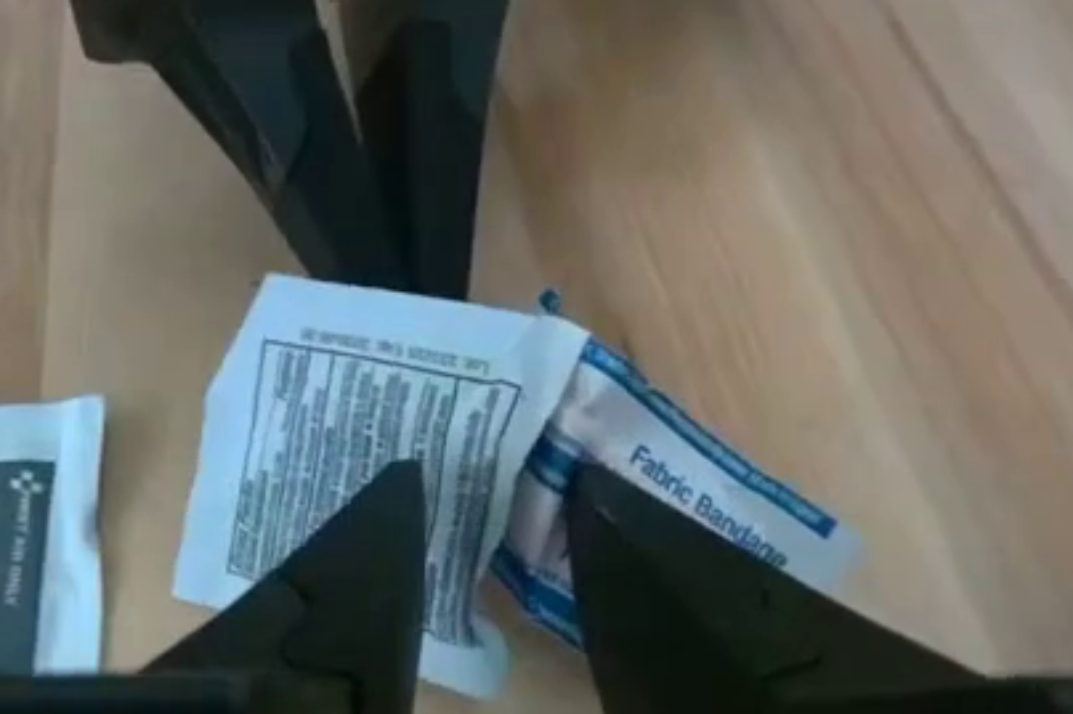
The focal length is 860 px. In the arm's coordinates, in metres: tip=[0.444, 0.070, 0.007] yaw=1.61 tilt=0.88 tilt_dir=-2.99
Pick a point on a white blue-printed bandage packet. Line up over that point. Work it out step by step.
White blue-printed bandage packet: at (617, 426)
Going straight down, the gripper lands at: (499, 490)
Offset right in the image ≈ 0.015 m
Offset up in the image ≈ 0.007 m
Image right, in the arm's axes = (cos(yaw), sin(yaw)) = (cos(1.61), sin(1.61)) = (-0.039, 0.999)
Image up, in the arm's axes = (-sin(yaw), cos(yaw)) = (-0.999, -0.039)
Move = offset right × image right + offset up × image up = 0.015 × (-0.039, 0.999) + 0.007 × (-0.999, -0.039) = (-0.008, 0.015) m
Target = tip + move = (0.444, 0.070) + (-0.008, 0.015) = (0.436, 0.085) m
Distance to move = √((-0.008)² + 0.015²) = 0.017 m
Already lined up (within 0.02 m)? 0.017 < 0.02, so yes
